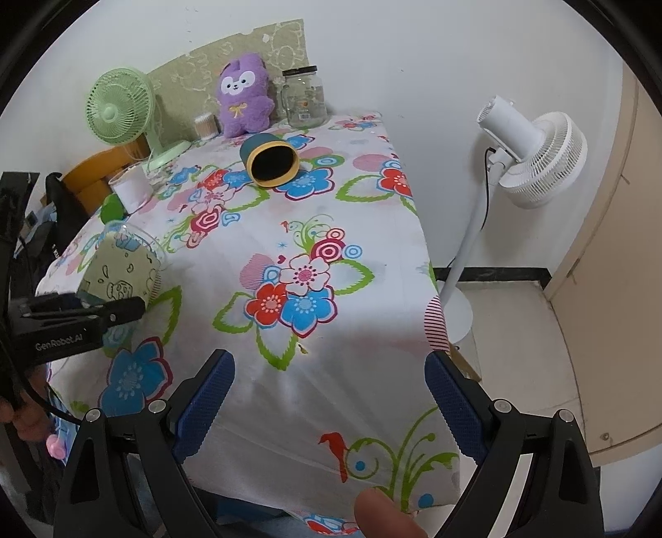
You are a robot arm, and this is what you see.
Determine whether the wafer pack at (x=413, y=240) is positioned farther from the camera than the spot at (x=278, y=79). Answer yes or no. can't see any wafer pack
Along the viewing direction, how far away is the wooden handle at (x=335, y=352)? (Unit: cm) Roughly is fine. not visible
Is the gap between the camera and the cup at (x=123, y=265) smaller than 8 centimetres? Answer yes or no. no
